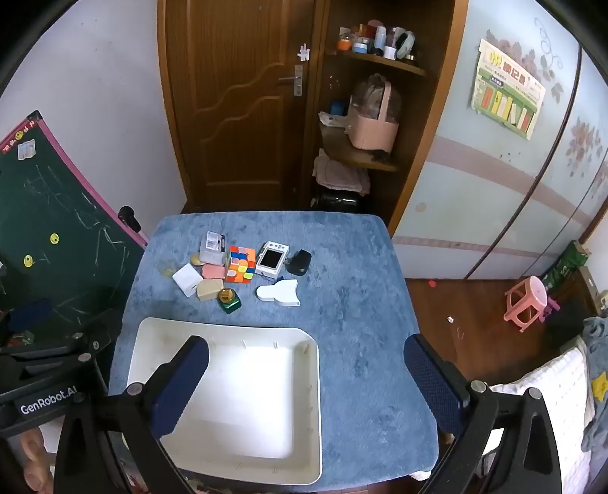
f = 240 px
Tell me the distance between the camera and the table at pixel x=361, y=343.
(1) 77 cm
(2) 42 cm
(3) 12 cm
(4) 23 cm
2

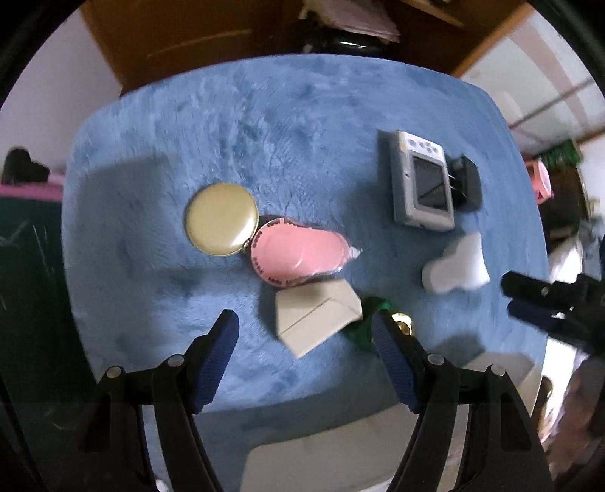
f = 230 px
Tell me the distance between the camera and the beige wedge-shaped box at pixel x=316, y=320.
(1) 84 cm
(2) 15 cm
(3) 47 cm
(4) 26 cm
2

